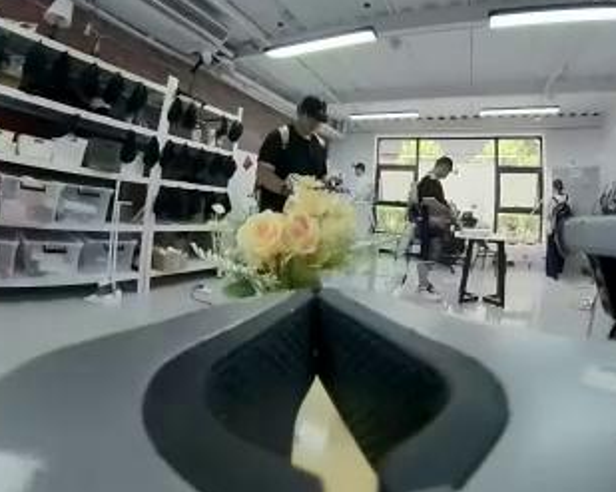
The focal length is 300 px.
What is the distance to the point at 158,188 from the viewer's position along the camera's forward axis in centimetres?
253.6

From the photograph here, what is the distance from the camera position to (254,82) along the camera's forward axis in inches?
141.96

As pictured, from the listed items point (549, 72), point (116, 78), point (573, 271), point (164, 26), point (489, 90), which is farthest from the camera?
point (573, 271)

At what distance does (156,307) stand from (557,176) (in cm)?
638.3

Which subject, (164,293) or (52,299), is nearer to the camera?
(52,299)

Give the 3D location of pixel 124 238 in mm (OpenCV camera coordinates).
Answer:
(-1578, 9, 2440)

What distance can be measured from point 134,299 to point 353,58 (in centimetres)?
366.0

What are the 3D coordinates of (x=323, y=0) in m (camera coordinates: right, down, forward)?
(0.147, -2.270, 2.175)

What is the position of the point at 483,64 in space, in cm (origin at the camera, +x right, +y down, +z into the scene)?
(231.1, -218.2, 300.7)

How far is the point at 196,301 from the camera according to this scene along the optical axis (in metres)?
2.695

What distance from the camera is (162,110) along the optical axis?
234.7 centimetres

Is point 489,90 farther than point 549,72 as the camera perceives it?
Yes

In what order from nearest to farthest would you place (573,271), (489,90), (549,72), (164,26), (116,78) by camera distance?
(116,78) < (164,26) < (549,72) < (489,90) < (573,271)

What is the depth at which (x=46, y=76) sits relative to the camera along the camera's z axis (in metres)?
1.456

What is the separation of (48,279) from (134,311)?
68.0 cm

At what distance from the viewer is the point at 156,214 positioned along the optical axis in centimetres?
263.8

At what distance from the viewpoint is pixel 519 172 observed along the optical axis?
15.747 feet

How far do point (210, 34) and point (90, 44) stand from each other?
1196 mm

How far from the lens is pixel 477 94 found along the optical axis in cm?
360.8

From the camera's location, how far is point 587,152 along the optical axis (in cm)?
414.0

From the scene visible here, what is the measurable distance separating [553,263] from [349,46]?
474.9 cm

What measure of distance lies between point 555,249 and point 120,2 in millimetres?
6728
